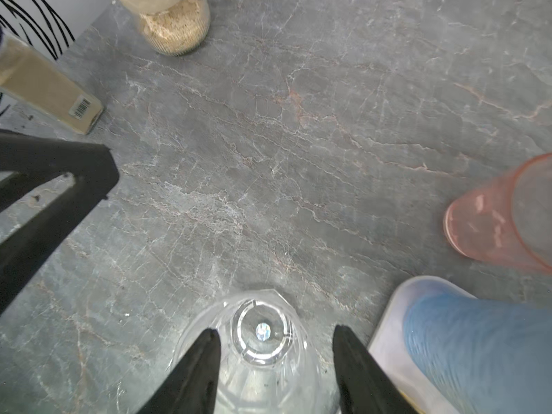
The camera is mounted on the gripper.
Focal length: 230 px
Prompt: If you sort the frosted tumbler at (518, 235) and the beige-lidded jar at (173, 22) by negative x ascending, which is at index 0, the frosted tumbler or the beige-lidded jar?
Response: the frosted tumbler

Prompt: Which way should the beige-lidded jar slide to reach the nearer side edge of the photo, right or left?
Response: left

Prompt: If a photographer sorted just the beige-lidded jar and the frosted tumbler into near and far layers, would the frosted tumbler go in the foreground or the background?
Response: the foreground

Prompt: If the photo were read like a map with north at the top, which of the beige-lidded jar or the frosted tumbler would be further south?
Response: the frosted tumbler

Prompt: By the rule that equal-sized things look smaller with distance, which of two equal-sized objects at these positions would seem smallest, the frosted tumbler or the beige-lidded jar?
Response: the beige-lidded jar

